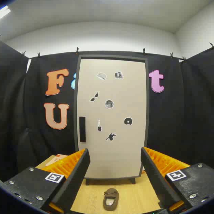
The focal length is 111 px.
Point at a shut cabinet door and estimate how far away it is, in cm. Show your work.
Pixel: (112, 112)
Opposite edges: (85, 118), (146, 118)
Apparent size = 146 - 85 = 61 px
Actual size ~ 31.1 cm
Depth = focal length * actual size / apparent size = 111 * 31.1 / 61 = 56.6 cm
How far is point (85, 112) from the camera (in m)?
0.529
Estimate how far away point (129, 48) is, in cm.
136.4
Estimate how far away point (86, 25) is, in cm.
136.0
